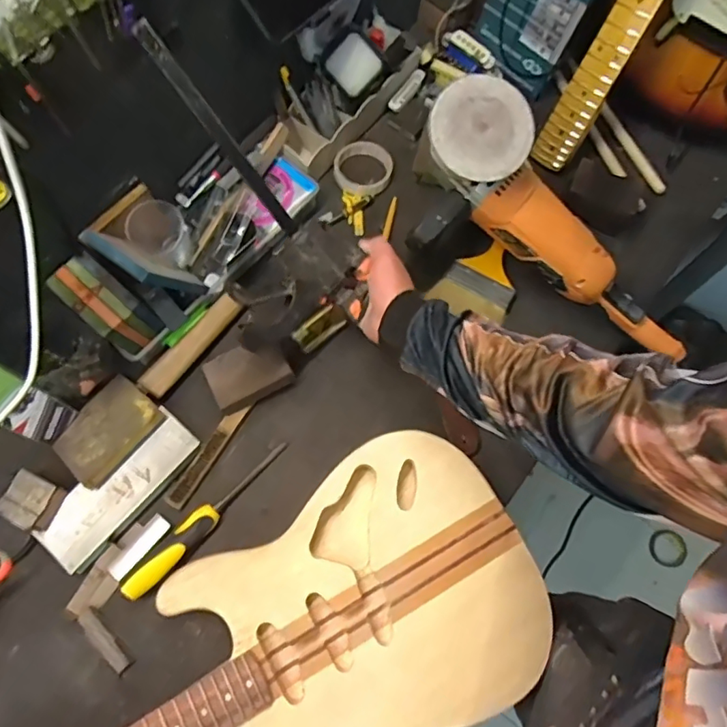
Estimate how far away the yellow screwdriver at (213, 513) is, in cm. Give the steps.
Opposite edges: (281, 443), (126, 598)
True size across the view ≈ 26.1 cm
Apparent size = √((281 - 126)² + (598 - 443)²) = 219 px
Focal length ≈ 530 px
Depth = focal length · true size / apparent size = 530 · 26.1 / 219 = 63.2 cm
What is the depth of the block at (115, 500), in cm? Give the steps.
Opposite edges: (181, 423), (52, 557)
True size across the view ≈ 22.2 cm
Apparent size = √((181 - 52)² + (557 - 423)²) = 186 px
Depth = focal length · true size / apparent size = 530 · 22.2 / 186 = 63.3 cm
